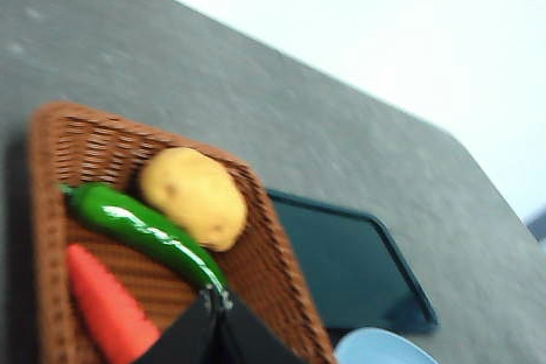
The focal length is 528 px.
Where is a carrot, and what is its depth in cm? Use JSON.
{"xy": [110, 318], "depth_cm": 30.1}
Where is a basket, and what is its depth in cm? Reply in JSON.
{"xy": [55, 268], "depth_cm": 26.7}
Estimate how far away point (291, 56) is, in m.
0.884
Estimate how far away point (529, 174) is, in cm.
130.1
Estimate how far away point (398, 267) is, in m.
0.612
